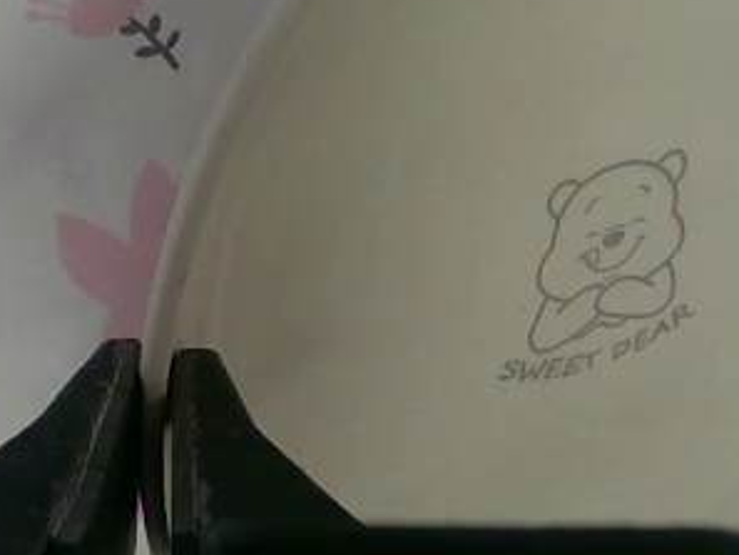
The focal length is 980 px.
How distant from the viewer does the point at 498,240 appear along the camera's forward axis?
17.5 cm

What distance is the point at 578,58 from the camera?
6.41 inches

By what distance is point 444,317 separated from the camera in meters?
0.177

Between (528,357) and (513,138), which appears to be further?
(528,357)

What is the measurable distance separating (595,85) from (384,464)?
7.7 cm

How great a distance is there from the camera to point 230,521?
3.18 inches

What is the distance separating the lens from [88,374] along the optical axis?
0.123 meters

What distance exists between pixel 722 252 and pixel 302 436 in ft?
0.297

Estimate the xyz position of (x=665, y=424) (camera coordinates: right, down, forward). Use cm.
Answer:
(6.1, 3.1, 21.8)

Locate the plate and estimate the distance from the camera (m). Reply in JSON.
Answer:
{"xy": [605, 90], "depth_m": 0.169}

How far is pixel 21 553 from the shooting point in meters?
0.069

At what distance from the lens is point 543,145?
0.169 meters

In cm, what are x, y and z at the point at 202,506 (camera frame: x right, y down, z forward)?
(-1.5, 2.0, 8.4)

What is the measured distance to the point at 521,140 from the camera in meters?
0.166

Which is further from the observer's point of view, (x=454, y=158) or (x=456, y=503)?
(x=456, y=503)

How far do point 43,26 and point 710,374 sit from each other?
0.496 feet

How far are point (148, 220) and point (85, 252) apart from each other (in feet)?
0.046

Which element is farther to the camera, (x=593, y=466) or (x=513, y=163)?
(x=593, y=466)
